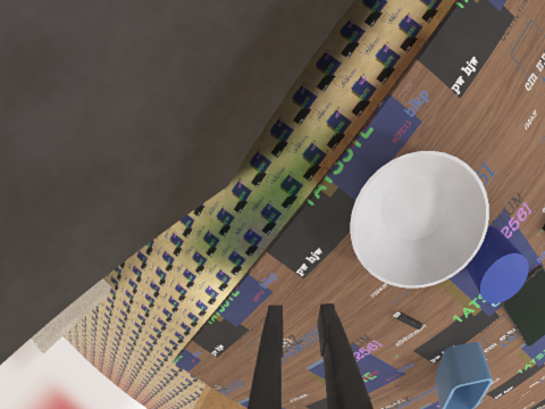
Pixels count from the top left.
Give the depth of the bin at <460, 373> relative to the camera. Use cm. 23.2 cm from the camera.
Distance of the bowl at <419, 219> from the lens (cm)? Looks like 23.4 cm.
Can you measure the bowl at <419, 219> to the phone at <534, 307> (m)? Looks like 0.239 m.
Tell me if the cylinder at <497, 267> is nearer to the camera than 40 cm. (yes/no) yes
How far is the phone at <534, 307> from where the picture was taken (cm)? The phone at <534, 307> sits about 21.4 cm away.
